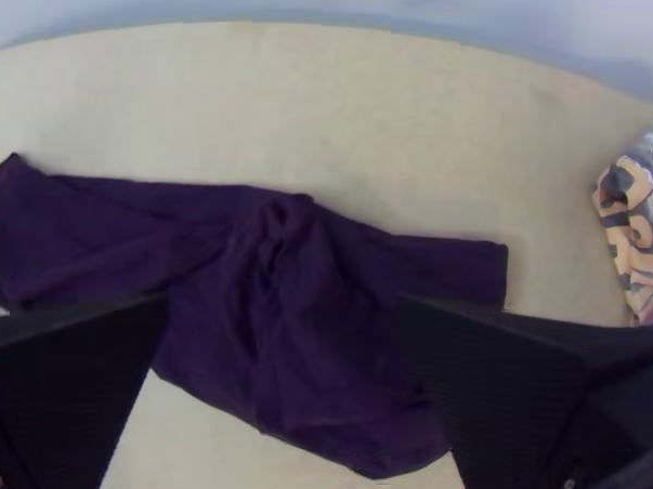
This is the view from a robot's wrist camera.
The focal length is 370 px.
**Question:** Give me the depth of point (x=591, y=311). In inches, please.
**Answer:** 10.2 inches

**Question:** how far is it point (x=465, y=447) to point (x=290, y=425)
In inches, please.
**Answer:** 7.8 inches

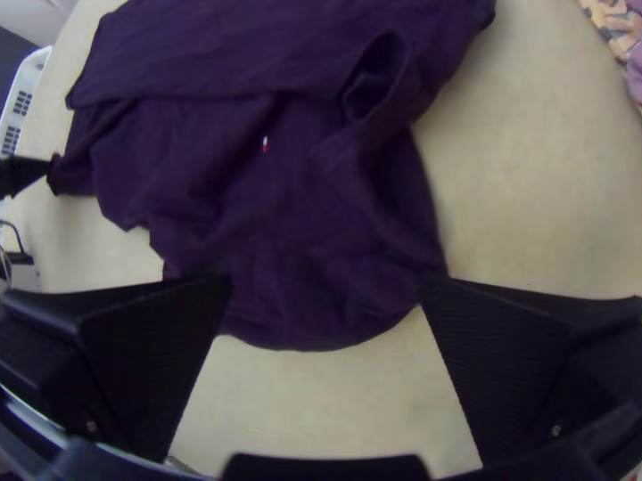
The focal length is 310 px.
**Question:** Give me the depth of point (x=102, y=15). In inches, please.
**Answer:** 13.0 inches

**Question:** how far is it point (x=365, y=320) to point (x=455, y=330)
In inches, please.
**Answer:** 4.3 inches

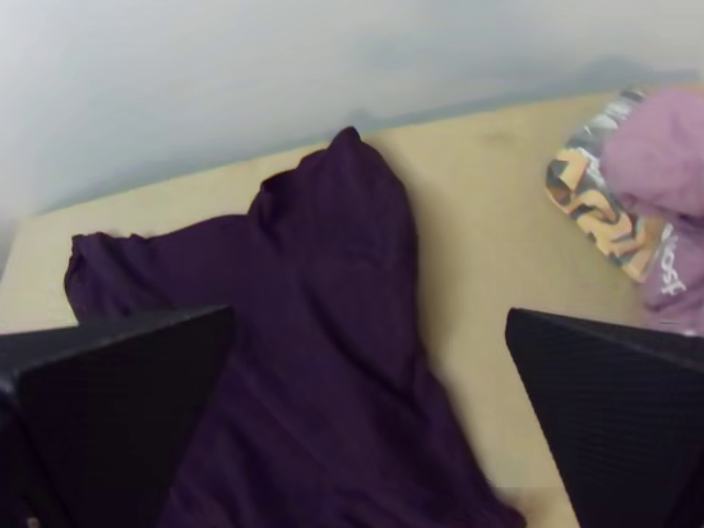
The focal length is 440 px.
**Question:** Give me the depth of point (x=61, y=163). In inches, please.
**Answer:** 23.2 inches

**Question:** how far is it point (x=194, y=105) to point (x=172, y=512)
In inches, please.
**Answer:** 18.5 inches

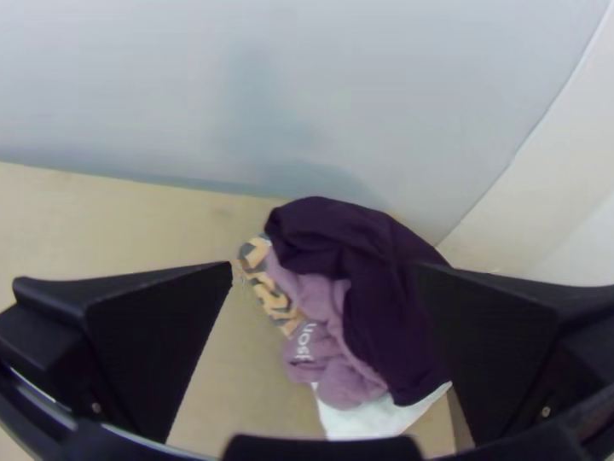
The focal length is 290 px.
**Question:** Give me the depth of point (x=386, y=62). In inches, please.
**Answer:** 13.9 inches

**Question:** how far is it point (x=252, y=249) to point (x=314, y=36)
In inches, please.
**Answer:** 11.0 inches

